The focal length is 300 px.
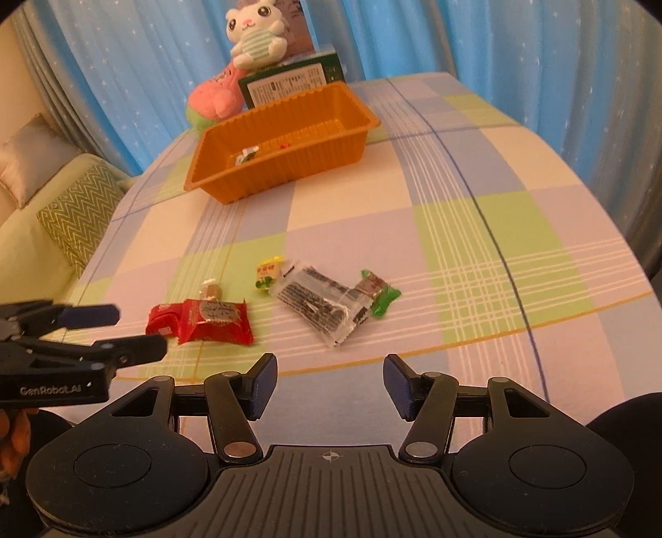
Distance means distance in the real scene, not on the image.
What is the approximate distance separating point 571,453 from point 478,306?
0.20 meters

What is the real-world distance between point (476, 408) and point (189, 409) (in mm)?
87

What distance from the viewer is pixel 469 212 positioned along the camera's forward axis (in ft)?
1.00

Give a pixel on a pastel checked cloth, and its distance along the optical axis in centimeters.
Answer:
[475, 198], 31.5 centimeters

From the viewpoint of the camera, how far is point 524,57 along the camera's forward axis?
530 mm

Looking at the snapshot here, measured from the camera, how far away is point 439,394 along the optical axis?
8.1 cm

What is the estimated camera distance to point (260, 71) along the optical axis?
487 millimetres

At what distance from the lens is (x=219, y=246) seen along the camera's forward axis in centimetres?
37.0

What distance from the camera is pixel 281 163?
0.38m

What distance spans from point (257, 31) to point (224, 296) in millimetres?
534

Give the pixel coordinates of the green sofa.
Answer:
[33, 231]

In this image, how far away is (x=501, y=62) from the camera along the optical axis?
1.969ft

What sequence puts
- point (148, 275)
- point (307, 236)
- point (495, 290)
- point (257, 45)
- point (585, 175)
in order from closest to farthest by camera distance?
point (495, 290)
point (307, 236)
point (148, 275)
point (257, 45)
point (585, 175)

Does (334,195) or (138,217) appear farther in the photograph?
(138,217)

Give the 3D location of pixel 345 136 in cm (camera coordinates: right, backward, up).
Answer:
(1.8, -35.3, 18.6)

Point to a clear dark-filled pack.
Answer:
(319, 303)

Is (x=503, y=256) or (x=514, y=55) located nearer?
(x=503, y=256)

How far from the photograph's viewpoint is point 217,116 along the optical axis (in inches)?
23.12

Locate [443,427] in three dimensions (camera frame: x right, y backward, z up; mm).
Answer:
(27, -65, -33)

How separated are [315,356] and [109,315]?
0.572ft
